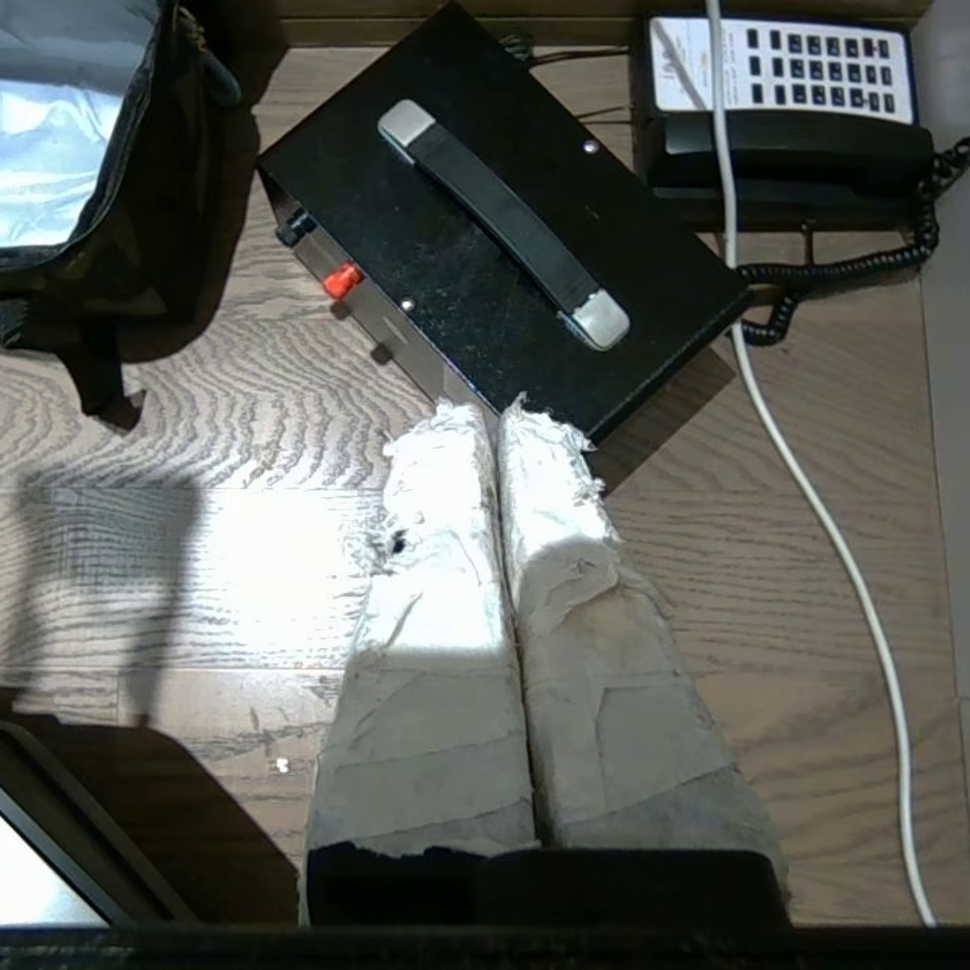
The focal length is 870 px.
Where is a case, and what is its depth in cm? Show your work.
Pixel: (412, 270)
Endpoints: (345, 87), (645, 399)
Size in the image = √((645 - 345)² + (399 - 87)²) = 433 px
Actual size ≈ 27.6 cm
Depth = focal length × actual size / size in the image = 870 × 27.6 / 433 = 55.5 cm
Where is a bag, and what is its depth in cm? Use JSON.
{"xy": [143, 257], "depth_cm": 57.2}
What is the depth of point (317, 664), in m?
0.633
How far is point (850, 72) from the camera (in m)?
0.663
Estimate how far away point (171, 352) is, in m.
0.677
